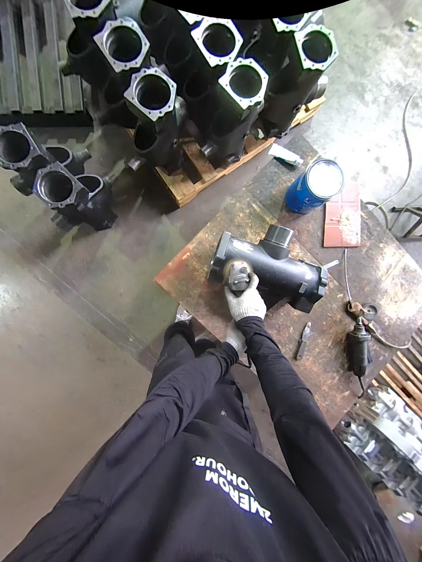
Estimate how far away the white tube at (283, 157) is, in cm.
83.9
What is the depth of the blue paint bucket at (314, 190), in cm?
78.1
